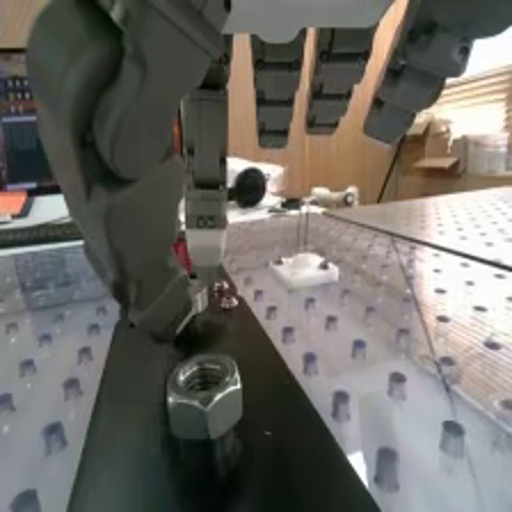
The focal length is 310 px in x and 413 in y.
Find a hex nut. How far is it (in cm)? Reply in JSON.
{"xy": [209, 405], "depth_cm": 7.4}
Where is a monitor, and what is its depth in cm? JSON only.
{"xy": [24, 163], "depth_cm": 91.6}
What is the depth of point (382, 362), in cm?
12.9
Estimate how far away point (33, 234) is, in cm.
79.4
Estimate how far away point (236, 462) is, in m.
0.081
